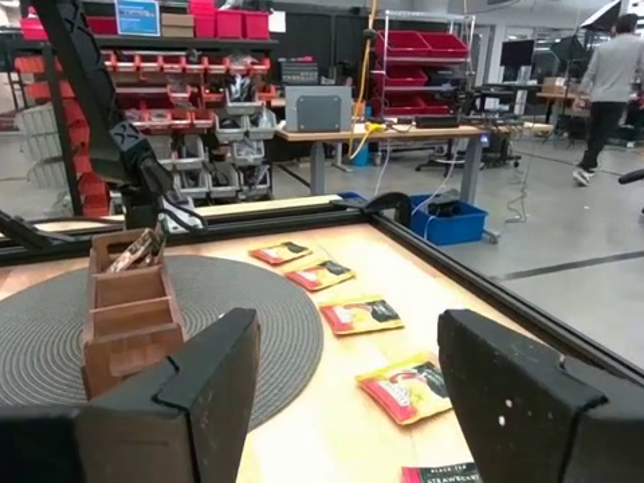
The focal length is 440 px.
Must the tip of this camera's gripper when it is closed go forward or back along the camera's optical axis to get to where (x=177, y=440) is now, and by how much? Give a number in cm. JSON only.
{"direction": "back", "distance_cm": 5.6}

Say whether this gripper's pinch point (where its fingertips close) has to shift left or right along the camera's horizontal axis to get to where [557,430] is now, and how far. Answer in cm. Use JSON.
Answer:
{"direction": "right", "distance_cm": 2.7}

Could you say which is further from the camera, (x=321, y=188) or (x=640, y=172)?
(x=640, y=172)

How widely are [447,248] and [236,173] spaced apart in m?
1.340

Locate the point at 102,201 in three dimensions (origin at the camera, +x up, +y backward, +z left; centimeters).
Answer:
(22.5, -240.9, 124.7)

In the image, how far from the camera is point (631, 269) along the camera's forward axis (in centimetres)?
245.1

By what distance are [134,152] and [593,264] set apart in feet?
8.669

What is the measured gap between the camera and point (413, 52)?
3.282 m

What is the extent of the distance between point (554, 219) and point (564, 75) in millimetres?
2293

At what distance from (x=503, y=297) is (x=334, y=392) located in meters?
0.234

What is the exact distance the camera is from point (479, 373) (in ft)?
0.277

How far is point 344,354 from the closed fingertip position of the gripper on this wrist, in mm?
312

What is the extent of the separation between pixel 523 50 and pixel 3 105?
5460 mm

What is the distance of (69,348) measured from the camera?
401mm

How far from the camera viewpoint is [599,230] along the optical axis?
3.033m

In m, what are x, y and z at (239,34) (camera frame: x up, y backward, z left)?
(0.980, -2.030, 0.392)

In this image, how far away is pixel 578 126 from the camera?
5.040 metres

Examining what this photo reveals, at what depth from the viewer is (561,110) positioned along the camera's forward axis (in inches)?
195.99

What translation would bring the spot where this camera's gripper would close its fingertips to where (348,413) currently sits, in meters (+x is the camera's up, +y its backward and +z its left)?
(-0.115, -0.228, -0.013)

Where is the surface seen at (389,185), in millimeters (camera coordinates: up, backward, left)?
(450, -3538, -543)

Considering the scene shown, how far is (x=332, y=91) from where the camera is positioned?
219.6 centimetres

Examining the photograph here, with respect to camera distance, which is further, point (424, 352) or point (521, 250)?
point (521, 250)

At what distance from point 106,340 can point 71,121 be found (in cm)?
235.7

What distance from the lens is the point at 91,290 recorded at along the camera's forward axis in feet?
1.341

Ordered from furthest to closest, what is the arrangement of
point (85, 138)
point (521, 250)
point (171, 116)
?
point (521, 250)
point (85, 138)
point (171, 116)

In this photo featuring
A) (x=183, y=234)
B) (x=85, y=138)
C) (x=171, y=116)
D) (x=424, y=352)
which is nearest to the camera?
(x=424, y=352)
